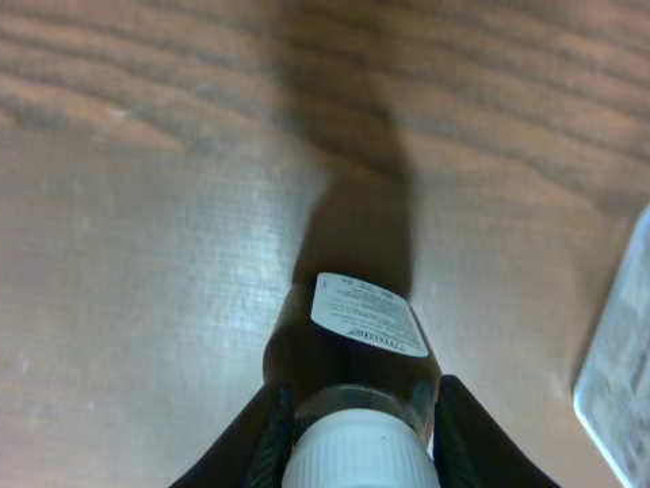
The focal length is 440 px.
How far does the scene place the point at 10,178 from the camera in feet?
0.558

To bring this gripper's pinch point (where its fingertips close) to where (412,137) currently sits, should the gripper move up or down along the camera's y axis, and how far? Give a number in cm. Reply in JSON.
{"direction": "up", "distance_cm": 7.3}

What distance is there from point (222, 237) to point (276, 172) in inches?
1.33

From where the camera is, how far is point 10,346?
193mm

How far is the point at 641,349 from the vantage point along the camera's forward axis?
152 mm

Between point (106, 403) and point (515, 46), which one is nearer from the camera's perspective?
point (515, 46)

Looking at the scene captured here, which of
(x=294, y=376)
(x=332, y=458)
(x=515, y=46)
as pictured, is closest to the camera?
(x=332, y=458)

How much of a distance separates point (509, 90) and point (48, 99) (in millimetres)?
165

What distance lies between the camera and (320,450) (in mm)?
74

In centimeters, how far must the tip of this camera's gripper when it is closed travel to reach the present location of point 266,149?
10.1

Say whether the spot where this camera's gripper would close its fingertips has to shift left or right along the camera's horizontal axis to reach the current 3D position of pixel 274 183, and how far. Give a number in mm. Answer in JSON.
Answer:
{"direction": "left", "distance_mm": 24}

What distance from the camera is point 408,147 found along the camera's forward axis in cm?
16.3

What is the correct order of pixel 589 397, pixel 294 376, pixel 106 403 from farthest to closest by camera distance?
pixel 106 403, pixel 589 397, pixel 294 376

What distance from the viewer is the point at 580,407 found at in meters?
0.186

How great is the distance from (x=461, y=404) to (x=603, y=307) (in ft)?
0.467

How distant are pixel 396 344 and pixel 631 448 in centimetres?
10.5

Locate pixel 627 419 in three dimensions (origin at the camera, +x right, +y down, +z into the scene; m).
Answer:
(0.110, 0.064, 0.152)

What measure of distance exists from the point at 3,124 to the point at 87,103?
32mm

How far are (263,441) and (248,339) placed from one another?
0.397 feet

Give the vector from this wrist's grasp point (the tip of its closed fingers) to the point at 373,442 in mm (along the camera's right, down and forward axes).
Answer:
(3, 0, -21)

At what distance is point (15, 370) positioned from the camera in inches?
7.73

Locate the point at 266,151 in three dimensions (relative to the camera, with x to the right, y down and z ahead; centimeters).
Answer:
(-2.2, -3.4, 16.5)

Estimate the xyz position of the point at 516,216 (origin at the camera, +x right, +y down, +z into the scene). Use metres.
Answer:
(0.076, -0.011, 0.171)

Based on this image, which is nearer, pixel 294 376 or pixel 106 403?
pixel 294 376

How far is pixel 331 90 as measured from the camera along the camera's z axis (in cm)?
15.7

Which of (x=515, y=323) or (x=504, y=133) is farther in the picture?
(x=515, y=323)

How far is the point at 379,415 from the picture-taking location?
80mm
